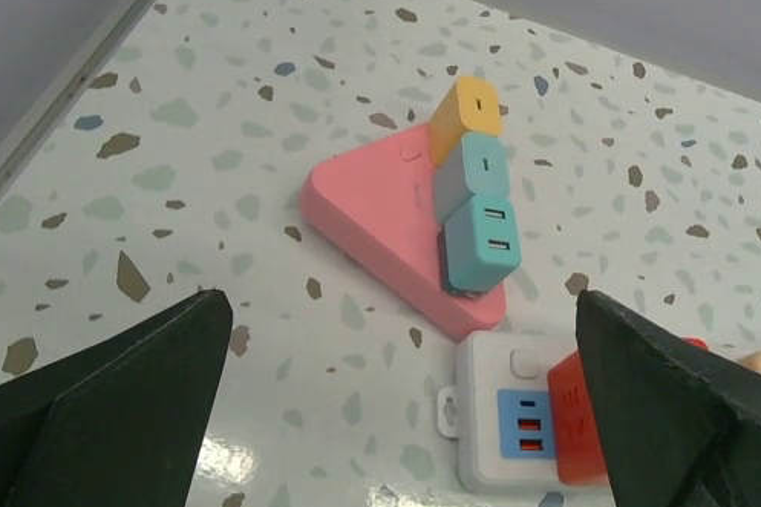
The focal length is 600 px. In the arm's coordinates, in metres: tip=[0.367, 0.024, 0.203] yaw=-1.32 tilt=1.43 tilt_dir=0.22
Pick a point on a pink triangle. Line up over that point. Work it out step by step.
Pink triangle: pixel (380, 222)
Going straight down, the gripper lands at: (335, 454)
Gap right in the image: about 0.011 m
Gap up in the image: about 0.112 m
Image right, in the arm's axes = (cos(yaw), sin(yaw)) = (cos(-1.32), sin(-1.32)) = (0.248, -0.969)
Image up, in the arm's axes = (-sin(yaw), cos(yaw)) = (0.969, 0.248)
Move = gap right * image right + gap up * image up = 0.011 * (0.248, -0.969) + 0.112 * (0.969, 0.248) = (0.111, 0.017) m
New position = tip + move = (0.367, 0.024) + (0.111, 0.017) = (0.478, 0.041) m
Length of the move = sqrt(0.111^2 + 0.017^2) = 0.112 m
Already lined up (within 0.02 m)? 0.112 >= 0.02, so no
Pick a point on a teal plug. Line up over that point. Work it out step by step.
Teal plug: pixel (478, 247)
Going straight down, the gripper lands at: (335, 454)
Gap right in the image: about 0.056 m
Gap up in the image: about 0.083 m
Image right, in the arm's axes = (cos(yaw), sin(yaw)) = (cos(-1.32), sin(-1.32)) = (0.248, -0.969)
Image up, in the arm's axes = (-sin(yaw), cos(yaw)) = (0.969, 0.248)
Move = gap right * image right + gap up * image up = 0.056 * (0.248, -0.969) + 0.083 * (0.969, 0.248) = (0.094, -0.034) m
New position = tip + move = (0.367, 0.024) + (0.094, -0.034) = (0.461, -0.010) m
Length of the move = sqrt(0.094^2 + (-0.034)^2) = 0.100 m
Already lined up (within 0.02 m)? 0.100 >= 0.02, so no
